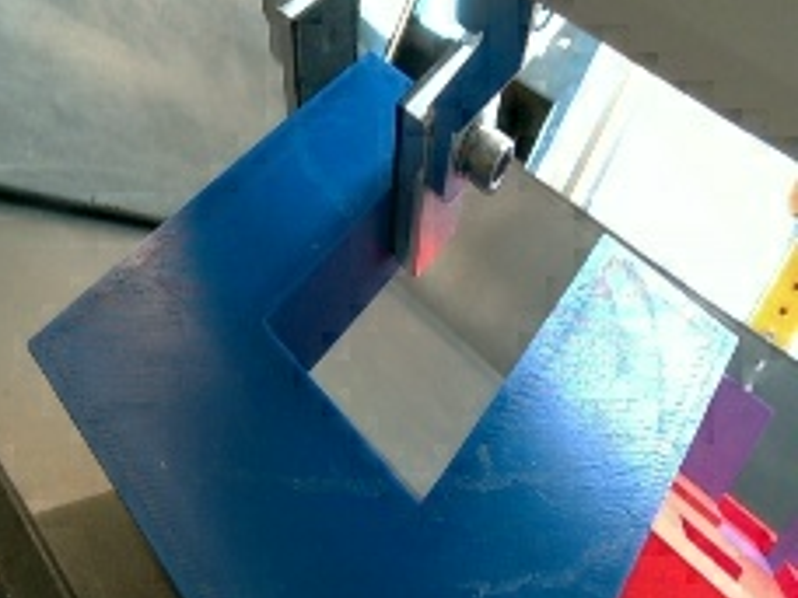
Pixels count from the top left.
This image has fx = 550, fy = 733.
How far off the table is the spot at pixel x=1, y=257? 0.000 m
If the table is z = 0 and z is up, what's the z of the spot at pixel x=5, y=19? 0.051 m
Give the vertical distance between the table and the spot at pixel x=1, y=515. 0.038 m
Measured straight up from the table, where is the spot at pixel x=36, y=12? 0.058 m
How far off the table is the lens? 0.105 m
